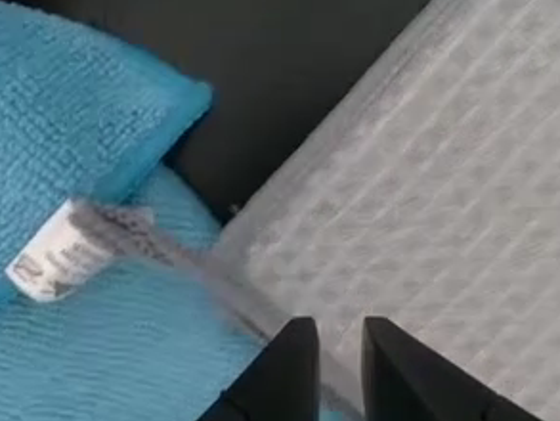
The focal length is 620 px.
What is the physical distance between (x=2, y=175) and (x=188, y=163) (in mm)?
40

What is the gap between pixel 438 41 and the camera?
0.134 meters

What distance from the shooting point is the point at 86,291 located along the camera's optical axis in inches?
4.95

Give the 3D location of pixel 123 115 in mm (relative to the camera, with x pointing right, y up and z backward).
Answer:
(-31, 18, -122)

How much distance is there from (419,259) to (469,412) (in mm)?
72

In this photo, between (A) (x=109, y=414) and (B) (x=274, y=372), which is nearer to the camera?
(B) (x=274, y=372)

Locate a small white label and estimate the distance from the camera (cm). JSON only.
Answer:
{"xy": [54, 255], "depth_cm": 11.6}

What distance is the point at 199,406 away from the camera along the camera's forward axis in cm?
12.6

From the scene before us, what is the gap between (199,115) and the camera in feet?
0.434

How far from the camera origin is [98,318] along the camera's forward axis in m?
0.127

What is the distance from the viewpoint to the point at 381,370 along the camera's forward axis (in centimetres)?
8.9

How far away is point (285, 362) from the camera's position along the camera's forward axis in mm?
84

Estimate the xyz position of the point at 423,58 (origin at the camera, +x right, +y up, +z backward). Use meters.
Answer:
(0.031, 0.033, -0.134)

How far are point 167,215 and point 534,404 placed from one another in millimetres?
95

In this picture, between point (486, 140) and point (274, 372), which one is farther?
point (486, 140)

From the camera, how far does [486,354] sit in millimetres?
142

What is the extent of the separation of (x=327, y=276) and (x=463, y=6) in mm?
65

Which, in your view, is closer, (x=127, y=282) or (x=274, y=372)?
(x=274, y=372)
